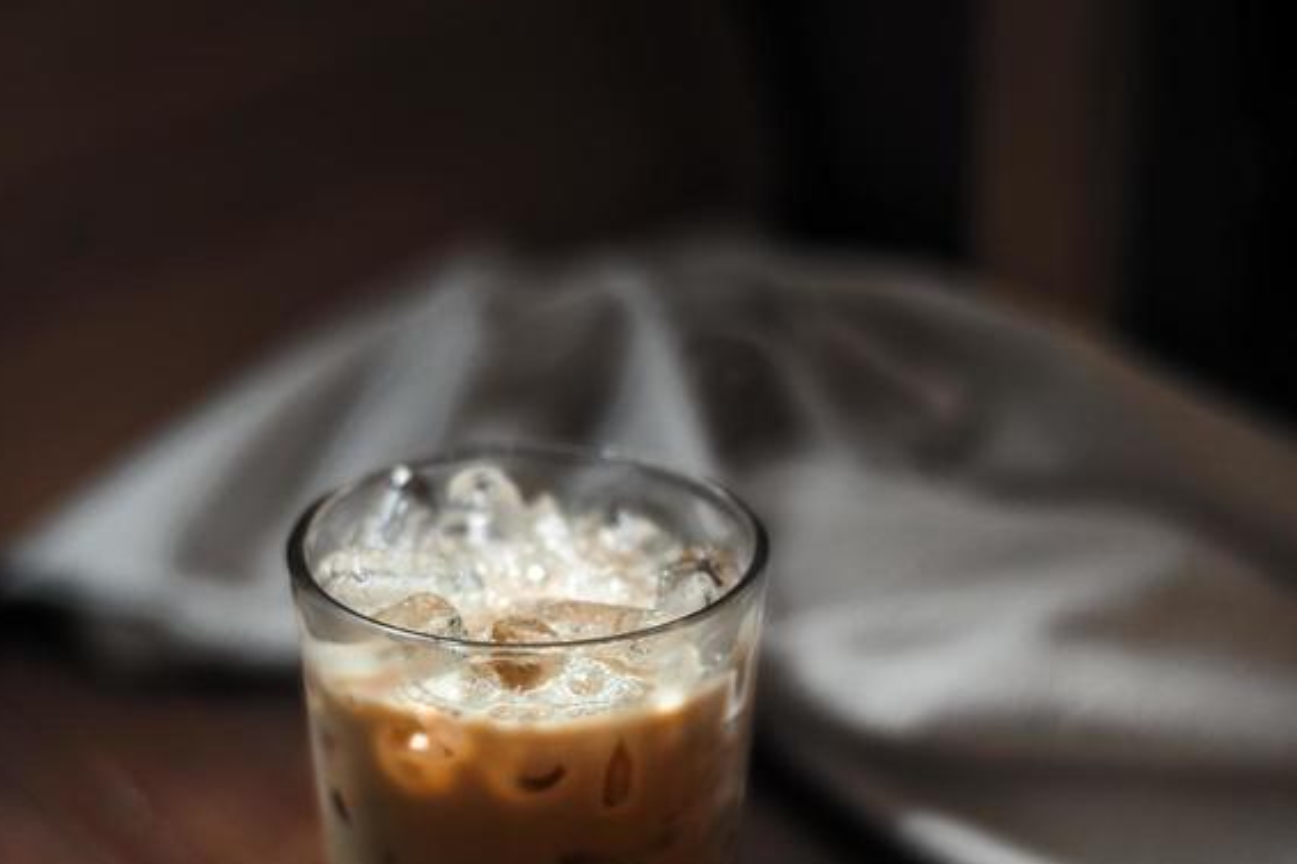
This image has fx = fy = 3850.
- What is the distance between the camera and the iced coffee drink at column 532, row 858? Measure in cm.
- 68 centimetres
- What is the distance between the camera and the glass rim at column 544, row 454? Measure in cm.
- 74 centimetres
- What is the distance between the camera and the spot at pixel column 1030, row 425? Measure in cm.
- 90 centimetres
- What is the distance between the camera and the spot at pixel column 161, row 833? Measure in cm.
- 87 centimetres
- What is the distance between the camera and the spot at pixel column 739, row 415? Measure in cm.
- 92 centimetres
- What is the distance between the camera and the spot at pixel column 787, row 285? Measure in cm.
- 94 centimetres
